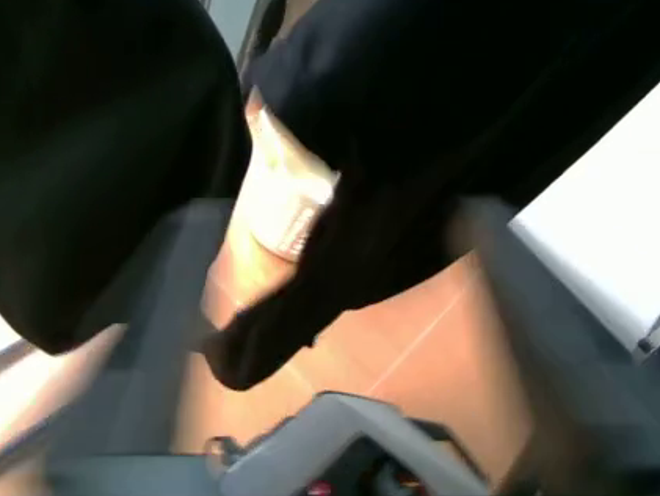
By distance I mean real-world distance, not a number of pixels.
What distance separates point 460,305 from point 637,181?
22.51 inches

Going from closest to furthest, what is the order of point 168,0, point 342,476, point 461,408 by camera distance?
1. point 168,0
2. point 342,476
3. point 461,408

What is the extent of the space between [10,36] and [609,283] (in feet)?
5.44

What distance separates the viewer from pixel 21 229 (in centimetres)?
29.7

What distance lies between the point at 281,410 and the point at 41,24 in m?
1.12

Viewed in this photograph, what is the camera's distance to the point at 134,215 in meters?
0.28

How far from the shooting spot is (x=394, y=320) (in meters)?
1.45

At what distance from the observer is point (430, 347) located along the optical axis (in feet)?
4.74

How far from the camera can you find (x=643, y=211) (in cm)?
137.6

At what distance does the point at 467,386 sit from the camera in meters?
1.42

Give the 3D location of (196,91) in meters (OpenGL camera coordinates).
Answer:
(-0.057, 0.066, -0.212)

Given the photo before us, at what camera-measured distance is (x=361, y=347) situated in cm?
137.5

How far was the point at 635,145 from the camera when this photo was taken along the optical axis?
130.5 centimetres

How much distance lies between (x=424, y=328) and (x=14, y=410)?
1018mm

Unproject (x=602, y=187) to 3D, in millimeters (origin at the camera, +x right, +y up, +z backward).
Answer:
(740, 165, -1414)

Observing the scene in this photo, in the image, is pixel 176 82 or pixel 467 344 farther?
pixel 467 344

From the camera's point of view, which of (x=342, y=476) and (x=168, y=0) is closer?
(x=168, y=0)

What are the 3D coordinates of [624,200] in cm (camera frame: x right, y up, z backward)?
(78.5, 12.9, -139.1)

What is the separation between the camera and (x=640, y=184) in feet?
4.41

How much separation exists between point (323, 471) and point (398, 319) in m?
0.62

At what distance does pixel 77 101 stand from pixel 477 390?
1.39 metres

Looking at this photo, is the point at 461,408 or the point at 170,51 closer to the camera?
the point at 170,51

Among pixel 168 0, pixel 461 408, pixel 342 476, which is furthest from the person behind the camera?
pixel 461 408
